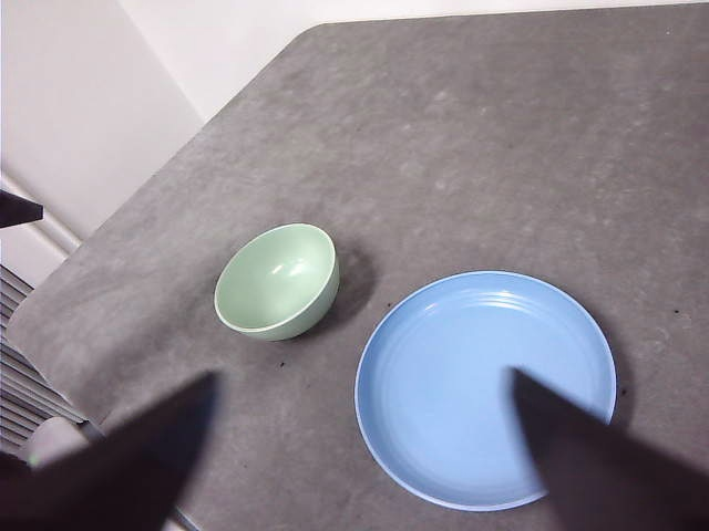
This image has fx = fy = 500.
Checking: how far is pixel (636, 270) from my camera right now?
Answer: Pixel (636, 270) lies at roughly 42.4 cm from the camera.
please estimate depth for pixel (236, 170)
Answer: The camera's distance to pixel (236, 170) comes out to 75.7 cm.
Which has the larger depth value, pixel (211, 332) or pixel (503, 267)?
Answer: Out of pixel (211, 332) and pixel (503, 267), the one further from the camera is pixel (211, 332).
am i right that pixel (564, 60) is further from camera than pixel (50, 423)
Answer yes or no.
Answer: Yes
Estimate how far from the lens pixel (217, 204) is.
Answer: The depth at pixel (217, 204) is 71.7 cm.
